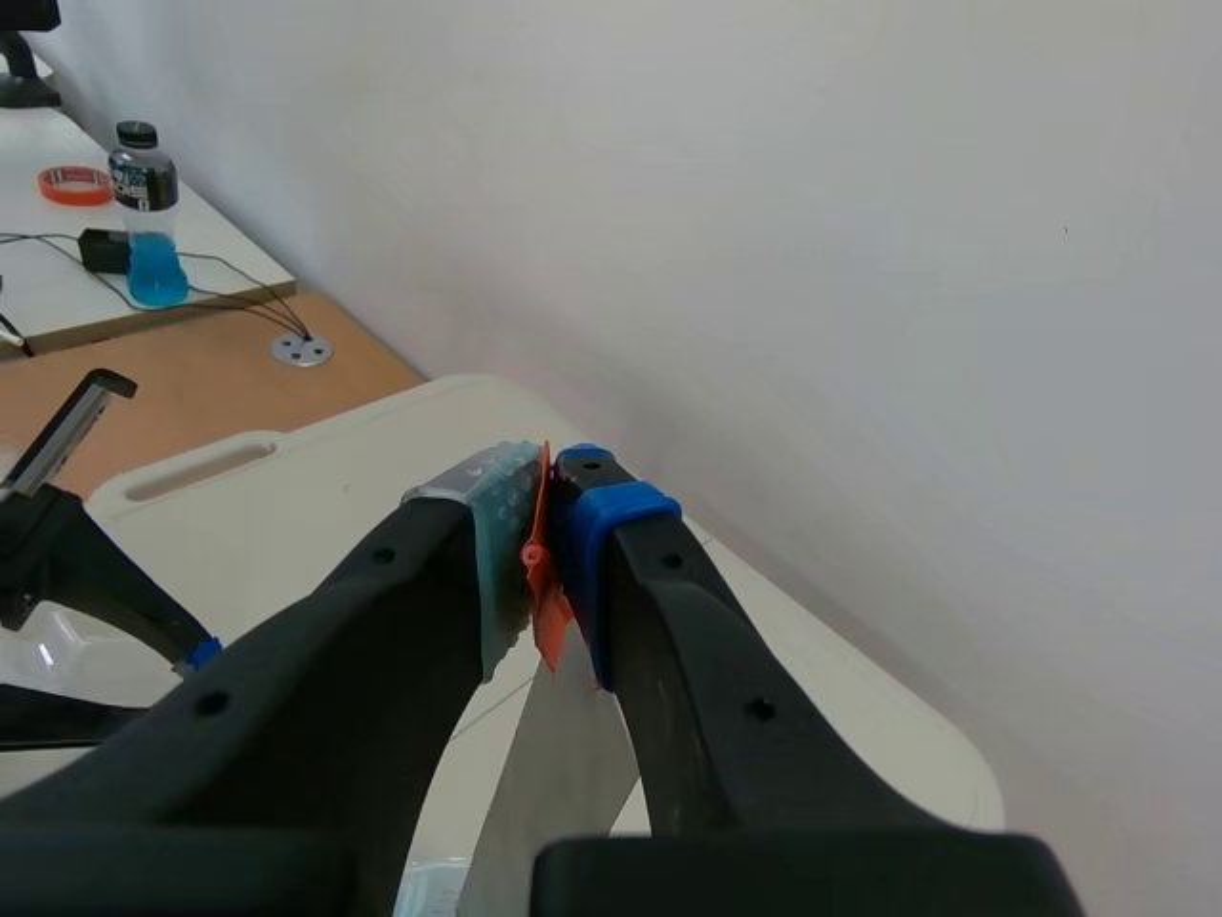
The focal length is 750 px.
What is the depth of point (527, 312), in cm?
84.2
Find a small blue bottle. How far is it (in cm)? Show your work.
Position in the image: (142, 170)
Edge pixels: (134, 121), (164, 306)
Span in pixels = sqrt((164 - 134)**2 + (306 - 121)**2) = 187 px
Physical span ~ 22.6 cm
Depth = focal length * physical span / span in pixels = 750 * 22.6 / 187 = 90.6 cm
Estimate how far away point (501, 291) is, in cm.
85.7
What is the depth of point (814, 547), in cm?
71.3
